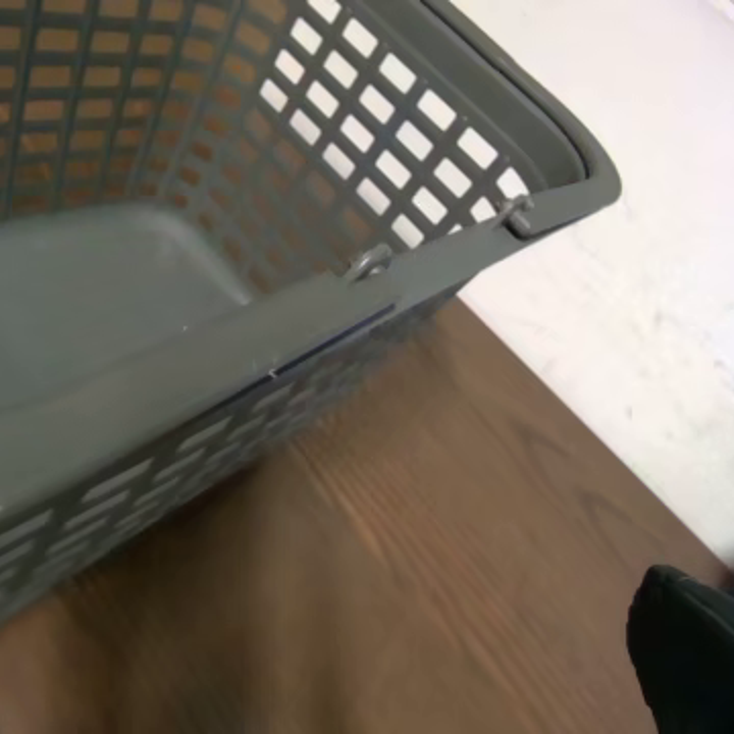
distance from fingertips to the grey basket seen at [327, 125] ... 39.1 cm
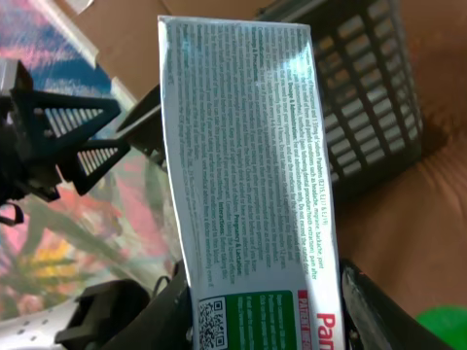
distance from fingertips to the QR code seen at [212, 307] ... 1.9 cm
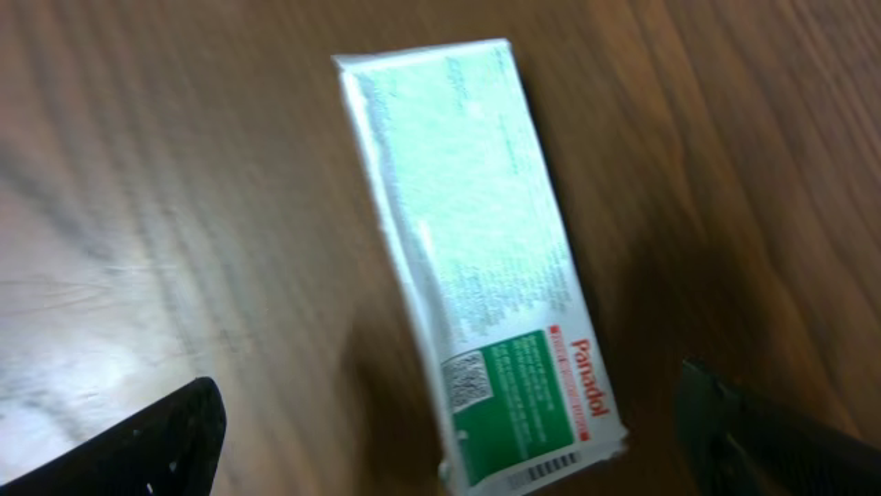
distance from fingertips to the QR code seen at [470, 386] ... 2.6 cm
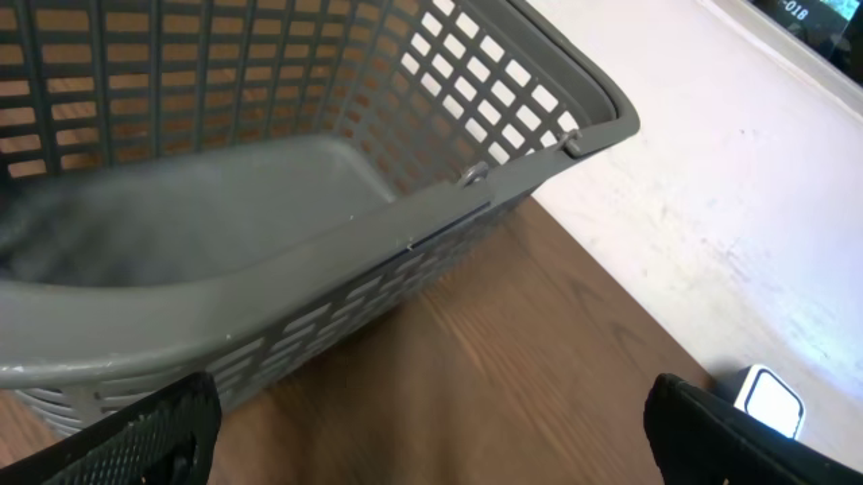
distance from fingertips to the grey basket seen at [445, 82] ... 39.1 cm
